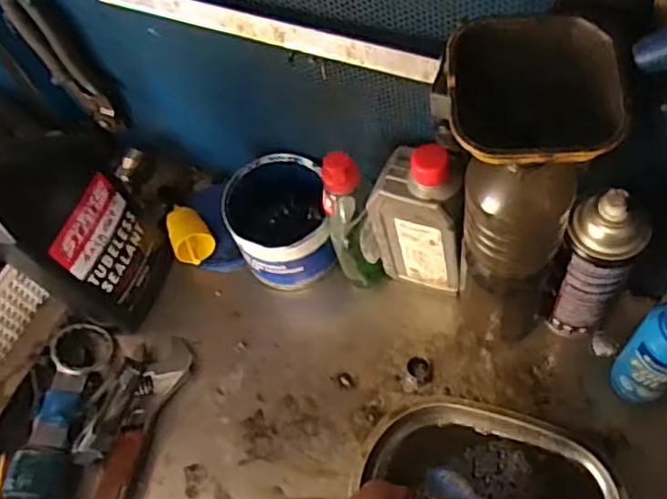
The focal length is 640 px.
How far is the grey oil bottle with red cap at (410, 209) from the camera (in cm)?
57.5
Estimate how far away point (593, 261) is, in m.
0.505
